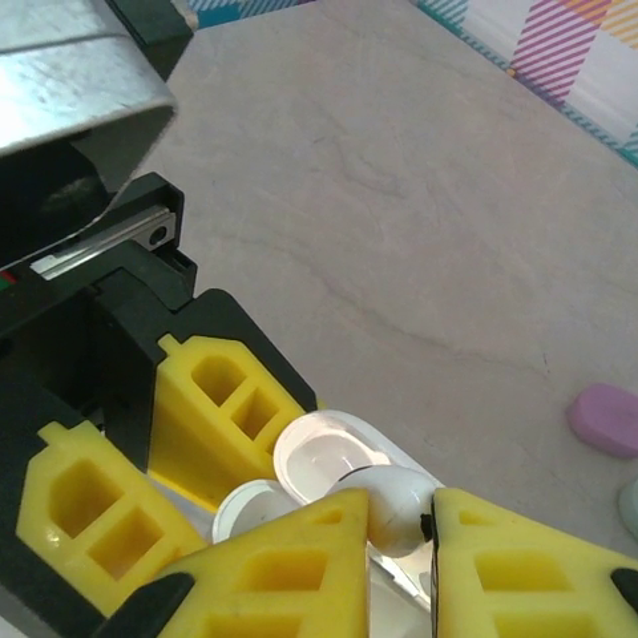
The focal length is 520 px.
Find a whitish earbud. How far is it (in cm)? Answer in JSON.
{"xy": [400, 491], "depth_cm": 9.0}
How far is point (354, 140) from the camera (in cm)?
50.5
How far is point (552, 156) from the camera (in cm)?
53.3
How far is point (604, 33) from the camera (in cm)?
53.1
